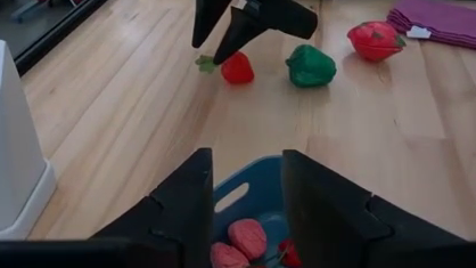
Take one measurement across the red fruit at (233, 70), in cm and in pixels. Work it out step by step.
Real span ≈ 3.6 cm
Edges: (222, 75), (249, 64)
Span in the image = √((249 − 222)² + (75 − 64)²) = 29 px
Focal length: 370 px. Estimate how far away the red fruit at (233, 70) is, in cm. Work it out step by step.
Depth = focal length × real span / span in the image = 370 × 3.6 / 29 = 45.9 cm
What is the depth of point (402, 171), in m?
0.336
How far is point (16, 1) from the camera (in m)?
2.888
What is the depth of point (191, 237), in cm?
6.8
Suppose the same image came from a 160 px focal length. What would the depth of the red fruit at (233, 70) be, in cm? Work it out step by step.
Depth = focal length × real span / span in the image = 160 × 3.6 / 29 = 19.9 cm
